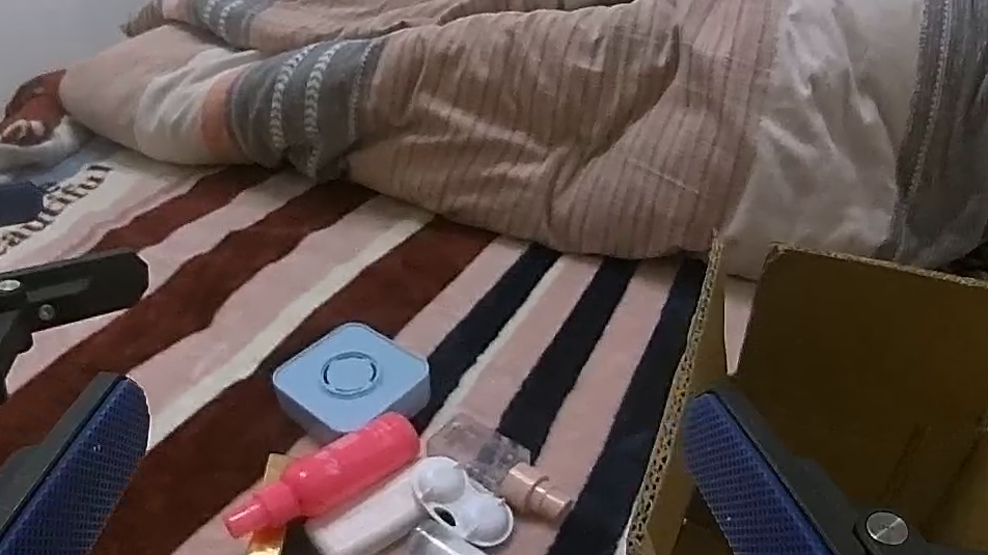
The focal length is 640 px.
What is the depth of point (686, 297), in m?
0.476
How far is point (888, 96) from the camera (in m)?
0.385
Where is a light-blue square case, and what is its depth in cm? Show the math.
Location: (352, 378)
Edge pixels: (278, 399), (420, 357)
Size in the image = sqrt((420 - 278)^2 + (399 - 357)^2) = 148 px
Actual size: about 9.6 cm
Depth = focal length * actual size / size in the image = 640 * 9.6 / 148 = 41.5 cm
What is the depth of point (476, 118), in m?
0.571
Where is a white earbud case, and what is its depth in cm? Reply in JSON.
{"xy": [464, 505], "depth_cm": 31.0}
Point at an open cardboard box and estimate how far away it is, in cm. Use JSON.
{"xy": [879, 427], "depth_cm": 21.1}
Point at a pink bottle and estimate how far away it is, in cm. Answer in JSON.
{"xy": [329, 474], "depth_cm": 31.3}
